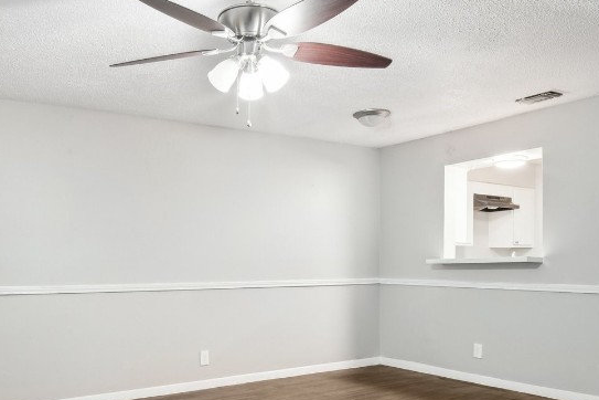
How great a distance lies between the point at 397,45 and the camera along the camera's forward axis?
3.46 m

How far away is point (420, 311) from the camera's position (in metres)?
5.80

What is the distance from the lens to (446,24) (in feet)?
10.5

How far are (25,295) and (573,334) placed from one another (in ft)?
13.6

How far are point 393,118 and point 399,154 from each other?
1096 mm

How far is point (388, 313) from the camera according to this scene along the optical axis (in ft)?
20.0

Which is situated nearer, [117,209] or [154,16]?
[154,16]

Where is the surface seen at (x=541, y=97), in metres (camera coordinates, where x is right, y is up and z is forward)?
(1.73, 0.71, 4.63)

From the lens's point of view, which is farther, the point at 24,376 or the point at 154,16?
the point at 24,376

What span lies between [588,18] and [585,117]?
5.63 ft

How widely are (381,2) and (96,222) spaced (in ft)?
8.71

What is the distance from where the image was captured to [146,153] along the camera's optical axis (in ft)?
15.3

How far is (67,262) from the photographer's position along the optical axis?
417cm

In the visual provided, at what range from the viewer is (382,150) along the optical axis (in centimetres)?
638

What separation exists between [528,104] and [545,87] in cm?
44

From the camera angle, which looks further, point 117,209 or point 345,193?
point 345,193

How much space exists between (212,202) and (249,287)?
0.85 metres

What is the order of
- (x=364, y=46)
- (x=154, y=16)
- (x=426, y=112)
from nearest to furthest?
(x=154, y=16) < (x=364, y=46) < (x=426, y=112)

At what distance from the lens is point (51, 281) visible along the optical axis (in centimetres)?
407

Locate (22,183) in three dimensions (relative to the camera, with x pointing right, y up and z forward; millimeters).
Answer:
(-2039, 119, 4030)

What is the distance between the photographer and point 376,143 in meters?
6.13

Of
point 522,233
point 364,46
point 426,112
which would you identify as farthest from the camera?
point 522,233

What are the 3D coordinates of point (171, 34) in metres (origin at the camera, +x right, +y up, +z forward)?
(-0.69, 0.86, 3.09)
